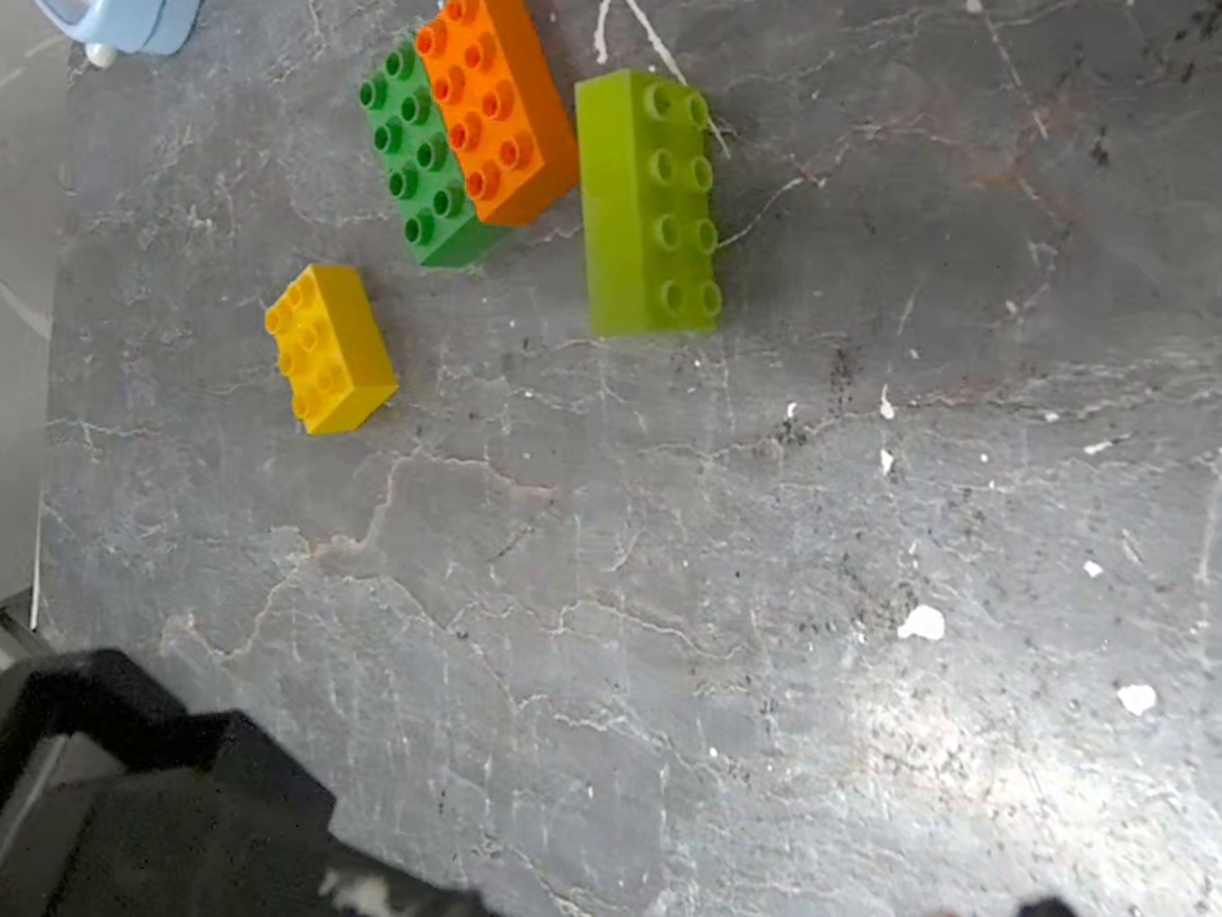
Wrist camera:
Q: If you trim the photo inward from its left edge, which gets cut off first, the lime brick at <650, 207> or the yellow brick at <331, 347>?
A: the yellow brick
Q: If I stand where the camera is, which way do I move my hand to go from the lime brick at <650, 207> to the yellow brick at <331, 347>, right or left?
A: left
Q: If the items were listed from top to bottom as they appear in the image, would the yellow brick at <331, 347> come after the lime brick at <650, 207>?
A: yes
